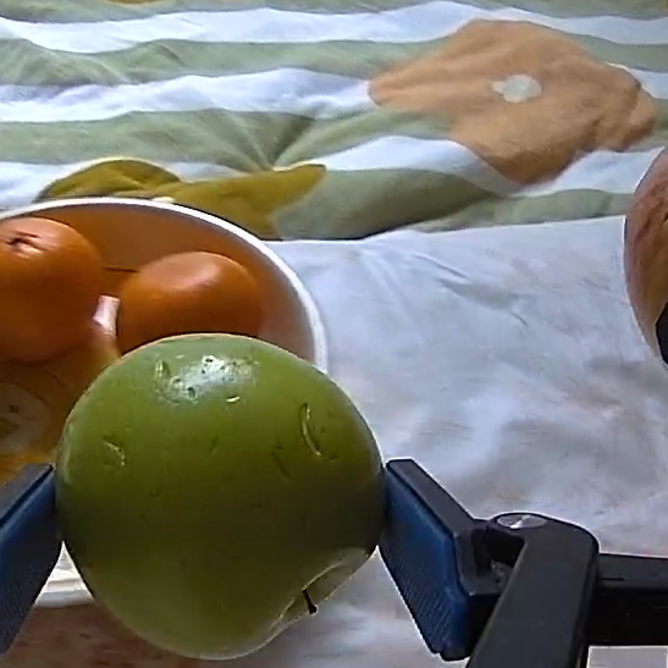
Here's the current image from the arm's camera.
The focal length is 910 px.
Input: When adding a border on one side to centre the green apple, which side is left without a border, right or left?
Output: Right.
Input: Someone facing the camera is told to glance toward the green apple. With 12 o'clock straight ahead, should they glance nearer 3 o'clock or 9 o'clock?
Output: 3 o'clock.
